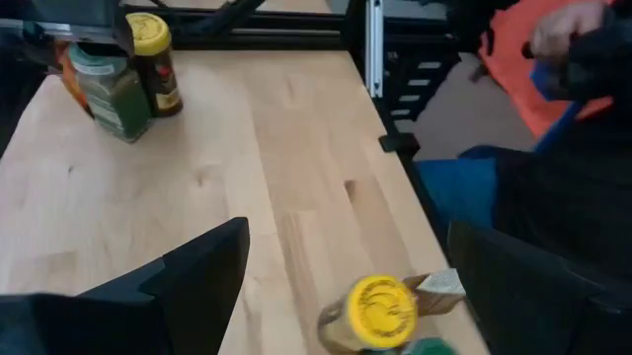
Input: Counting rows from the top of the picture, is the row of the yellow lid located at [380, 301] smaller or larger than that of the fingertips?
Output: The row number is larger for the yellow lid located at [380, 301].
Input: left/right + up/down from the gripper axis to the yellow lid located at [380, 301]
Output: To center the yellow lid located at [380, 301] on the tool axis, the gripper moves 3.3 cm to the right and 9.9 cm down.
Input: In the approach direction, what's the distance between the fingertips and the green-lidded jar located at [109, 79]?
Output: The forward offset of the green-lidded jar located at [109, 79] from the gripper's fingertips along the gripper's axis is 20.7 cm.
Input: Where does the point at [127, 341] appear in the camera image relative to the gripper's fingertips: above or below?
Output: In the camera image, the point at [127, 341] is below the gripper's fingertips.
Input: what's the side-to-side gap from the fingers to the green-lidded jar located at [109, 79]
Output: The side offset from the fingertips to the green-lidded jar located at [109, 79] works out to 20.3 cm to the left.
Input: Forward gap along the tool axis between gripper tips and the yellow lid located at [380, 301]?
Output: Along the gripper's pointing direction, the yellow lid located at [380, 301] lies ahead of the fingertips by 8.3 cm.
